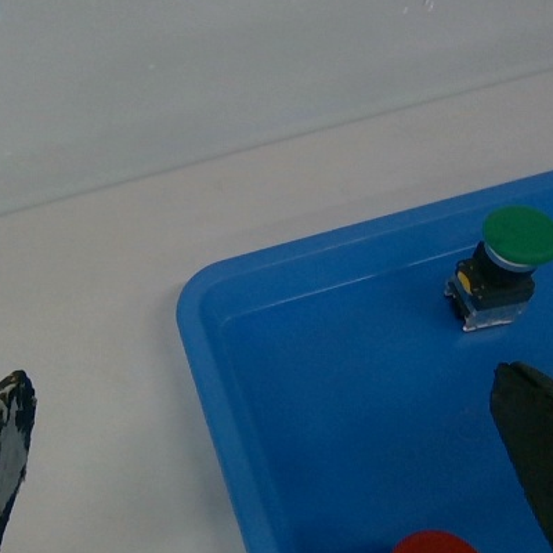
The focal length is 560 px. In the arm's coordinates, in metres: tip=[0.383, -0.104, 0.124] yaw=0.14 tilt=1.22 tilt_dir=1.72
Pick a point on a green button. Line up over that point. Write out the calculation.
Green button: at (520, 234)
Where the gripper would land: below the picture
Error right in the picture ≈ 0.145 m
Error up in the picture ≈ 0.146 m
Picture right, in the arm's axes = (cos(yaw), sin(yaw)) = (cos(0.14), sin(0.14)) = (0.990, 0.140)
Picture up, in the arm's axes = (-sin(yaw), cos(yaw)) = (-0.140, 0.990)
Move = error right · picture right + error up · picture up = 0.145 · (0.990, 0.140) + 0.146 · (-0.140, 0.990) = (0.123, 0.165) m
New position = tip + move = (0.383, -0.104) + (0.123, 0.165) = (0.506, 0.061) m
Distance to move = √(0.123² + 0.165²) = 0.206 m
Lined up to begin with (within 0.02 m)? 0.206 ≥ 0.02, so no
